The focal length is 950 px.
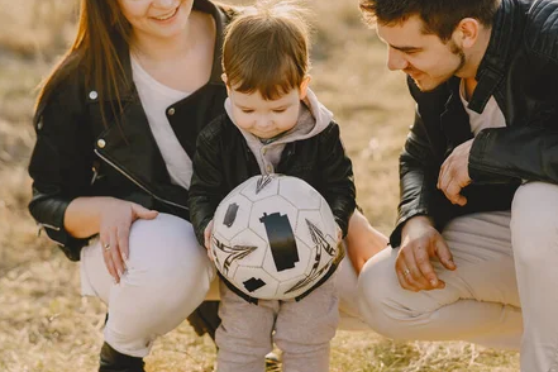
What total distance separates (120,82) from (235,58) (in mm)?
711

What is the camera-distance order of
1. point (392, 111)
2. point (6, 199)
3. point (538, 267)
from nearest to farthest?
point (538, 267) → point (6, 199) → point (392, 111)

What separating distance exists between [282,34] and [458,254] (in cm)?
108

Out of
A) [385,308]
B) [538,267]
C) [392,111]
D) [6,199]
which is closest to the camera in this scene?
[538,267]

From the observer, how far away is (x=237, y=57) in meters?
3.20

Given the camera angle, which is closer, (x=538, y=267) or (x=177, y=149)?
(x=538, y=267)

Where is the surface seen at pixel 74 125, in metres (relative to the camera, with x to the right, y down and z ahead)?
(-0.81, -0.24, 3.79)

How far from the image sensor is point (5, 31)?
9215 mm

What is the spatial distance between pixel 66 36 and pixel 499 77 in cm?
648

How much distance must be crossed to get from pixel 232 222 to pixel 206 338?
1346 millimetres

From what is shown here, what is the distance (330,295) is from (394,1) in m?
1.09

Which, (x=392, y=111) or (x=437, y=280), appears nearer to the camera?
(x=437, y=280)

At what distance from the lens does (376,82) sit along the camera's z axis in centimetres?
835

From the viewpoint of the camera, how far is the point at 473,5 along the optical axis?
3.18 metres

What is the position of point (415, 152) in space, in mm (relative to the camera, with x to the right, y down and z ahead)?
(542, -133, 3759)

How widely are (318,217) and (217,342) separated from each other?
65 cm

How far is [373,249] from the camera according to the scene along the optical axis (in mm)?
3899

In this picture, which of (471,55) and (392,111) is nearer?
(471,55)

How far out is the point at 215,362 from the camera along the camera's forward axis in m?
4.12

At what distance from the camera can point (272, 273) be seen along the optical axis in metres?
3.19

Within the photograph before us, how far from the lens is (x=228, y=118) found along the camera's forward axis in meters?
3.44

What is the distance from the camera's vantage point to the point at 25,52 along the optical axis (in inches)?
354

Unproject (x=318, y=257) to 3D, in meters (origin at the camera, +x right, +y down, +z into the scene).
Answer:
(0.13, 0.24, 3.22)
